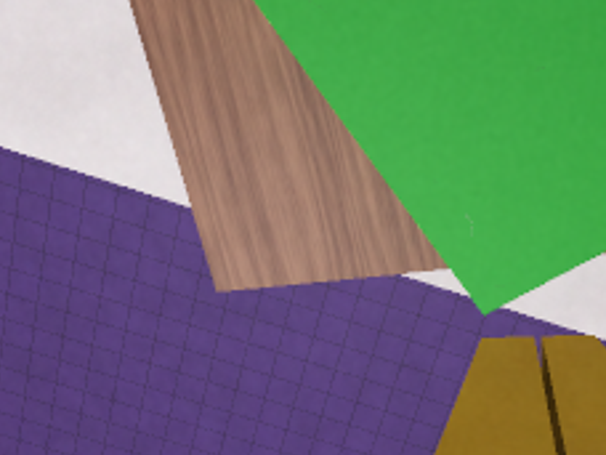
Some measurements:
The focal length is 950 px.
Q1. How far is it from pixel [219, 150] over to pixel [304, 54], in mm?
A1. 96 mm or so.

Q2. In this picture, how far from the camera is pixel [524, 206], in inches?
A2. The depth is 16.0 in.

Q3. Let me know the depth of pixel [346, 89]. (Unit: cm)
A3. Somewhere near 40.3 cm.

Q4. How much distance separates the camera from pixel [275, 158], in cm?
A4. Approximately 47.5 cm.

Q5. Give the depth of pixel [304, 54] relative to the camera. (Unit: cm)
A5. The camera is 40.1 cm from pixel [304, 54].

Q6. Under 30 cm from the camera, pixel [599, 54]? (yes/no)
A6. no

